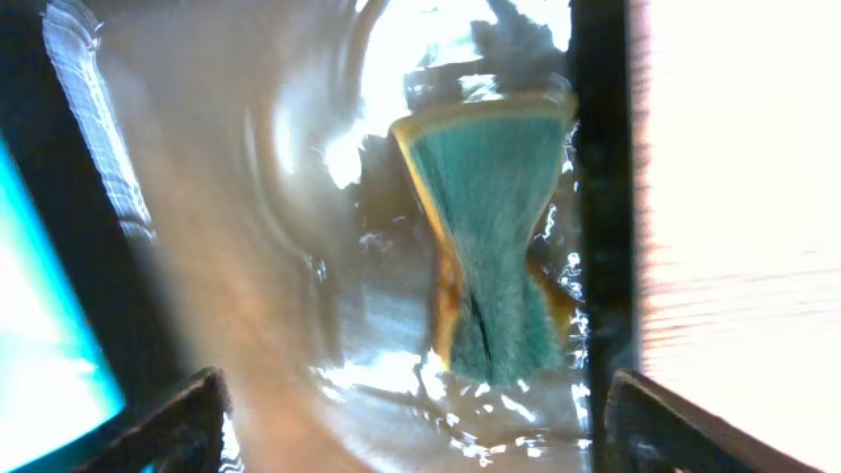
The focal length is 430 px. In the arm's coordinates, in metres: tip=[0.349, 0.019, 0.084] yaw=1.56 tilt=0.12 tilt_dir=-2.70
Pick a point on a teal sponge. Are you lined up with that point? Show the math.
Teal sponge: at (493, 237)
Going straight down, the gripper lands at: (429, 251)
Error right in the picture ≈ 0.022 m
Error up in the picture ≈ 0.016 m
Picture right, in the arm's axes = (cos(yaw), sin(yaw)) = (cos(1.56), sin(1.56)) = (0.011, 1.000)
Picture up, in the arm's axes = (-sin(yaw), cos(yaw)) = (-1.000, 0.011)
Move = error right × picture right + error up × picture up = 0.022 × (0.011, 1.000) + 0.016 × (-1.000, 0.011) = (-0.016, 0.022) m
Target = tip + move = (0.349, 0.019) + (-0.016, 0.022) = (0.333, 0.041) m
Length of the move = √((-0.016)² + 0.022²) = 0.027 m
Lined up (within 0.02 m)? 0.027 ≥ 0.02, so no
